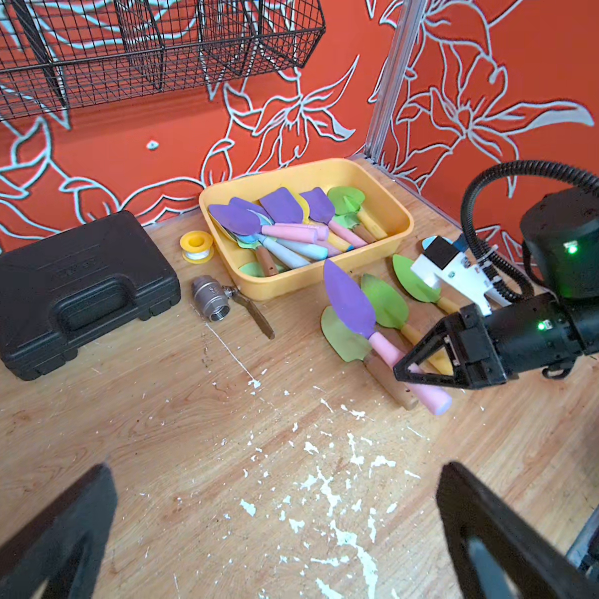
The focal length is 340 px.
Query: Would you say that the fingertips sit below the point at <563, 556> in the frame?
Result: no
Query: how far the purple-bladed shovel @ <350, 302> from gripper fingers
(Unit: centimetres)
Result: about 34.0 cm
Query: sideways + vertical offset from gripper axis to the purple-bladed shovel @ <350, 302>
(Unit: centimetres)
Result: 9.5 cm to the right and 11.5 cm down
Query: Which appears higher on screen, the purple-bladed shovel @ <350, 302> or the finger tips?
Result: the purple-bladed shovel @ <350, 302>
